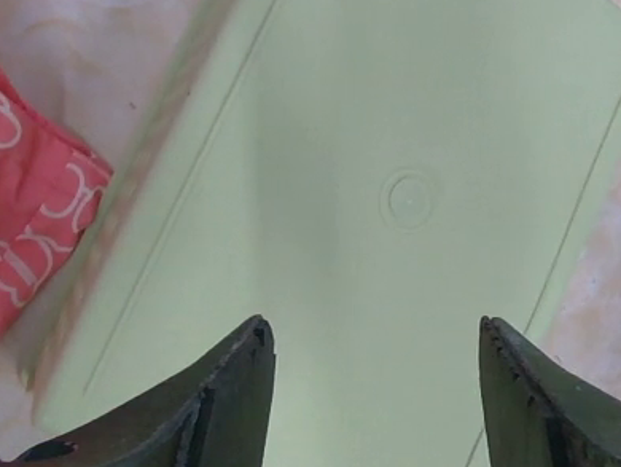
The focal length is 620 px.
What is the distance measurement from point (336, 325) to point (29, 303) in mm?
142

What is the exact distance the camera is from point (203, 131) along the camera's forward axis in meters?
0.227

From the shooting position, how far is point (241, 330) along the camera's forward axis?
0.450 feet

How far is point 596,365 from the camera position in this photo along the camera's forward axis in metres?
0.392

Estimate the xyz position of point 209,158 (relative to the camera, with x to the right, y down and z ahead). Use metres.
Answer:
(-0.036, -0.027, 0.228)

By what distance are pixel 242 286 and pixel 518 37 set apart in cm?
15.8

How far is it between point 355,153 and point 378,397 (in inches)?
3.93

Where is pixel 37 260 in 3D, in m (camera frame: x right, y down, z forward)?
(-0.118, 0.012, 0.283)

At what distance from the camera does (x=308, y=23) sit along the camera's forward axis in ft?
0.776

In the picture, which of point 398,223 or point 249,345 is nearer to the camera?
point 249,345

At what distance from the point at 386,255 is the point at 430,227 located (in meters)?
0.023

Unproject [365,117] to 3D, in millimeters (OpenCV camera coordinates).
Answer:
(22, -46, 245)

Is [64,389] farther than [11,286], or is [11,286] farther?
[11,286]

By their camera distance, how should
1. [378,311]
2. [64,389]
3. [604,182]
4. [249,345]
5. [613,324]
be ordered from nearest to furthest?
[249,345], [64,389], [378,311], [604,182], [613,324]

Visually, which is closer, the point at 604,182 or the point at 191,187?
the point at 191,187

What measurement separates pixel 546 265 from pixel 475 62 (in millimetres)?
96

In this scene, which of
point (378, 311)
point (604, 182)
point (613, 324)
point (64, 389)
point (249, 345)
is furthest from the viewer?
point (613, 324)

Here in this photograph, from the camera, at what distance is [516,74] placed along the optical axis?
264mm

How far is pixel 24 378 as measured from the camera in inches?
11.38

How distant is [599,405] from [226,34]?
185 mm

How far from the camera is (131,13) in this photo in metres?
0.297

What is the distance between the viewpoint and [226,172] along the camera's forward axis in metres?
0.231

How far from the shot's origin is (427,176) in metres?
0.255
